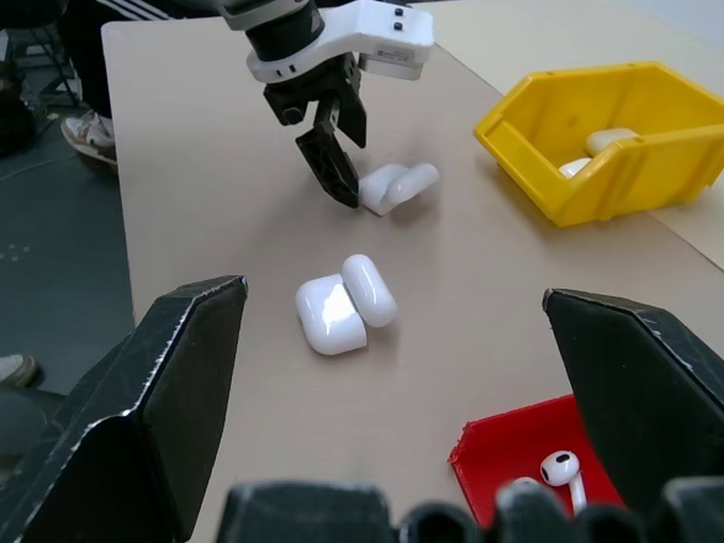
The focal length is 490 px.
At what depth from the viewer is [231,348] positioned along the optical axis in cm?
9.1

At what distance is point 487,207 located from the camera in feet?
1.21

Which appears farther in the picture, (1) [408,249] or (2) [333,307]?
(1) [408,249]

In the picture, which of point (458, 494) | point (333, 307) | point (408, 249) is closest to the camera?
point (458, 494)

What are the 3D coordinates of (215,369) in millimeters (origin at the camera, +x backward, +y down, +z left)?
(-80, 16, 24)

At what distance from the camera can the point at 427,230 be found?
34.7 centimetres

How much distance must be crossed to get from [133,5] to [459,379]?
109.9 cm

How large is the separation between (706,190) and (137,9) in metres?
1.07

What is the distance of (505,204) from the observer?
14.69 inches

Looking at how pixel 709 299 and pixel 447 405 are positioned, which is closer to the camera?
pixel 447 405

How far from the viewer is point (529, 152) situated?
35.4 centimetres

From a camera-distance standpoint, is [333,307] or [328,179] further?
[328,179]

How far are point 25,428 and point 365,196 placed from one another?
30.8 cm

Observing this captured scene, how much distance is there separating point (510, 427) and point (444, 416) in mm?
36

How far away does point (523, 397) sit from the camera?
25.4cm

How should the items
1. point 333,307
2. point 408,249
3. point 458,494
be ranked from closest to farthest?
point 458,494, point 333,307, point 408,249

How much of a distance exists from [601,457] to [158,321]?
0.07 m

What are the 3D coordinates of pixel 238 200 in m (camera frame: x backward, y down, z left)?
(-0.361, -0.053, 0.091)

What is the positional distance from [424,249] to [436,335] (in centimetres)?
7.2

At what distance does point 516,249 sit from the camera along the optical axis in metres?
0.34

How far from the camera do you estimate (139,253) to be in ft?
1.04

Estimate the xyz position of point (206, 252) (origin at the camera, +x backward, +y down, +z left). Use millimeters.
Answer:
(-320, -13, 102)

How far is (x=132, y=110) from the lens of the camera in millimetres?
450
